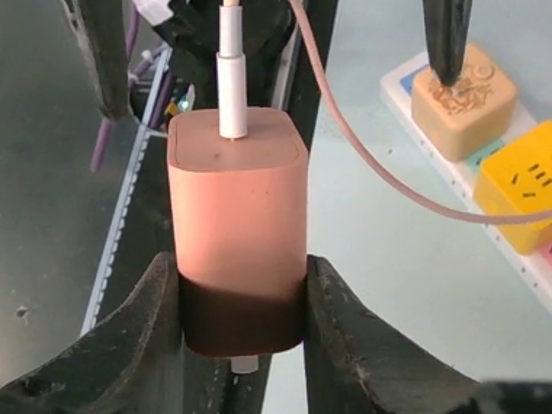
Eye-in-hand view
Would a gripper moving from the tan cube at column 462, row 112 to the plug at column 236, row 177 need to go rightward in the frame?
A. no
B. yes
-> A
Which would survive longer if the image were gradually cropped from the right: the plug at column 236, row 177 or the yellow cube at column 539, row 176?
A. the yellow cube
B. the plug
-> B
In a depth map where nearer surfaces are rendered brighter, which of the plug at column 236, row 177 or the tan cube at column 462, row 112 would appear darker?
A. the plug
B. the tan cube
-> B
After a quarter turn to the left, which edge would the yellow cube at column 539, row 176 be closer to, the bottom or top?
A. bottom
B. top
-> B
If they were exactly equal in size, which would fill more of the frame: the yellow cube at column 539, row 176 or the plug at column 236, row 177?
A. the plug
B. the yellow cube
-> A
